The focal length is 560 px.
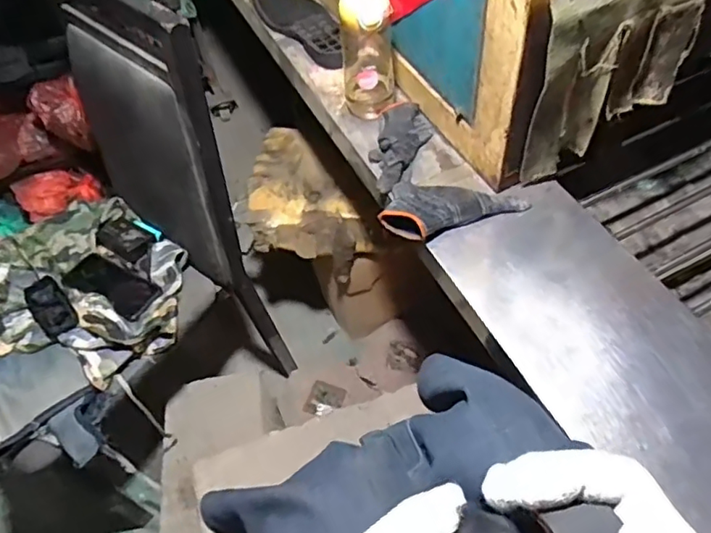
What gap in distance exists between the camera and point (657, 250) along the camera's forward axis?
33.02 inches

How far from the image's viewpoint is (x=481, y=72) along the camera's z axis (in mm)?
650

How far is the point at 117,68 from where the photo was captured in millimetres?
807

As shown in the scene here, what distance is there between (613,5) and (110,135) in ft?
2.665

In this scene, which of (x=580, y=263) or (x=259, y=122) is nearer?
(x=580, y=263)

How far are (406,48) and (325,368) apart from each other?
800mm

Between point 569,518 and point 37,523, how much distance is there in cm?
129.7

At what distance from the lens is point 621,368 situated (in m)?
0.597

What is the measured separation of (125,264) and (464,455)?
2.643ft

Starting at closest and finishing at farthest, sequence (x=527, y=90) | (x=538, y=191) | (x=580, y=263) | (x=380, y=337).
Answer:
(x=527, y=90), (x=580, y=263), (x=538, y=191), (x=380, y=337)

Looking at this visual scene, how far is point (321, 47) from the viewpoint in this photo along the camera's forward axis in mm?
955

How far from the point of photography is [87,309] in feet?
3.052

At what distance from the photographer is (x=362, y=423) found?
1.043 meters

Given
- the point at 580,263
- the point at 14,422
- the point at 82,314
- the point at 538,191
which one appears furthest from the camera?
the point at 82,314

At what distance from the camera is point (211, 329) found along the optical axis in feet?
4.516

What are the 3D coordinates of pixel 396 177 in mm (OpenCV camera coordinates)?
(55, -120, 754)

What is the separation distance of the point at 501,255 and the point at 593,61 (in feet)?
0.801

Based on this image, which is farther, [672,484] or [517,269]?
[517,269]

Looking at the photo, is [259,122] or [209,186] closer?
[209,186]

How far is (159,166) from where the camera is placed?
2.975 ft

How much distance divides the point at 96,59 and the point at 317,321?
874mm

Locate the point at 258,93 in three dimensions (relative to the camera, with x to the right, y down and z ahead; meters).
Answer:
(-0.371, -0.664, 2.134)

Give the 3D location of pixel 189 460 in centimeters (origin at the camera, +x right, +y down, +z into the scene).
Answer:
(-31.5, 36.9, 108.5)
